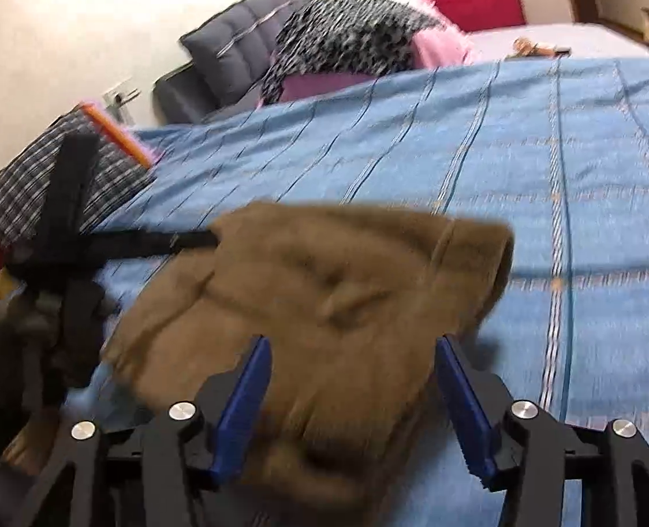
In this image, is the spot at x=615, y=357 over 89 mm away from the camera? (yes/no) Answer: yes
Quick check: how far is the point at x=330, y=291 from the spot at x=76, y=217? Answer: around 190 mm
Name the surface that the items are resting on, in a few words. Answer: A bed with a blue striped cover
The point at x=330, y=291 is how far from the camera? Answer: around 214 mm
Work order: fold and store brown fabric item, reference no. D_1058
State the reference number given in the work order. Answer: The reference number is D_1058.
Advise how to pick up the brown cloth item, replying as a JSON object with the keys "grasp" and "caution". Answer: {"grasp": "pinch a raised fold or edge of the fabric between the fingers and lift slowly", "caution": "avoid catching the blue cover underneath"}
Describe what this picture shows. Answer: A gripper with blue-padded fingers is reaching toward a folded brown cloth item on a bed, with another dark gripper-like device at the left and pillows and fabrics in the background.
